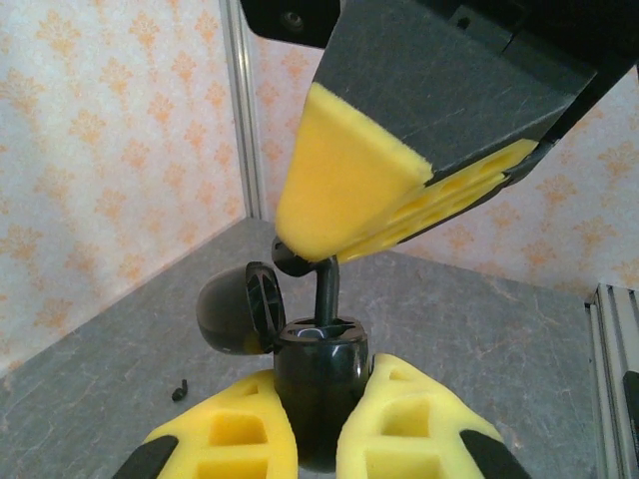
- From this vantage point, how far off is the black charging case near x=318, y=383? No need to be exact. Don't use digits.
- Seventy-six millimetres.
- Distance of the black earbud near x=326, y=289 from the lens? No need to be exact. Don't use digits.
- One hundred one millimetres.
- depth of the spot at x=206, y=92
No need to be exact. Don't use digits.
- Seven hundred seventy-two millimetres.
